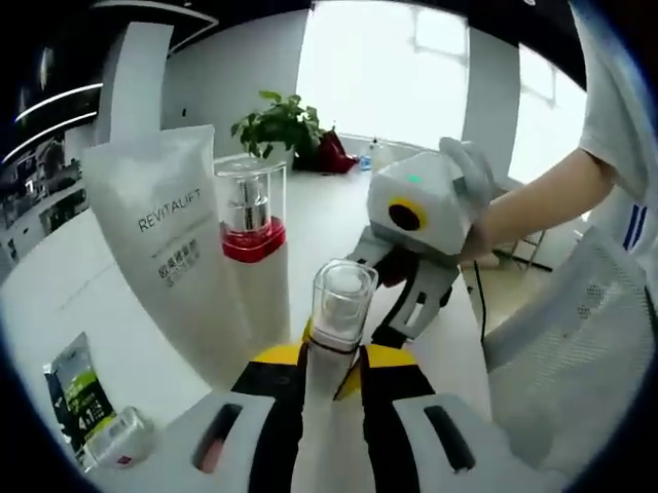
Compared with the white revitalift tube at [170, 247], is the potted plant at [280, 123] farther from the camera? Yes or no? yes
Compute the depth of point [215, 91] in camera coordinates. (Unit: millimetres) roughly 2012 mm
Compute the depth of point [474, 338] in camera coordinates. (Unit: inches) roughly 8.3 in
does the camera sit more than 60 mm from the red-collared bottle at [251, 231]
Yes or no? yes
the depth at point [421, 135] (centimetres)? roughly 191.8 cm
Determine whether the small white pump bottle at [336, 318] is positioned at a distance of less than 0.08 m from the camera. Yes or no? no
